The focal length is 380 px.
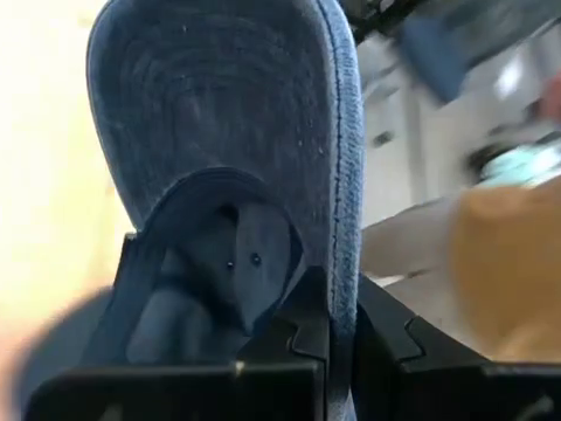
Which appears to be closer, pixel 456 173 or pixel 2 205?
pixel 2 205

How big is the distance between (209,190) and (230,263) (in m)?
0.04

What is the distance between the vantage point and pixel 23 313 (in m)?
0.34

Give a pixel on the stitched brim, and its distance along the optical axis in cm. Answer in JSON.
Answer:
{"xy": [223, 117], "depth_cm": 16.3}

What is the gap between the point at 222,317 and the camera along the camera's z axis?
180mm

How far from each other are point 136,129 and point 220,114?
0.04 meters

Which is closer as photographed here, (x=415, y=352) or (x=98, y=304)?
(x=415, y=352)

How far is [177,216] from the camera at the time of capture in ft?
0.61

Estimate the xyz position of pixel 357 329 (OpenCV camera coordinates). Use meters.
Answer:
(0.016, 0.024, 0.077)

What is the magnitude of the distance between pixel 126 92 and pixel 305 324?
13.5 cm

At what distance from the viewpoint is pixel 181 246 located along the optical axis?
0.19m

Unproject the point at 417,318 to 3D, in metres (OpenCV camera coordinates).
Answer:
(0.027, 0.021, 0.072)

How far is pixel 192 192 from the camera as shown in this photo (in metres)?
0.18

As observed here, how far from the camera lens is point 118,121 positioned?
16.8cm

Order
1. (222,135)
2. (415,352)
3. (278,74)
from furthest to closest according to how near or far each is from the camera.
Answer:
(222,135), (278,74), (415,352)

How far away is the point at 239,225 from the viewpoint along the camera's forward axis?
0.18m

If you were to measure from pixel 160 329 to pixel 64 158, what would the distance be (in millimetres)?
297

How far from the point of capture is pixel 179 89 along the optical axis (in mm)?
162
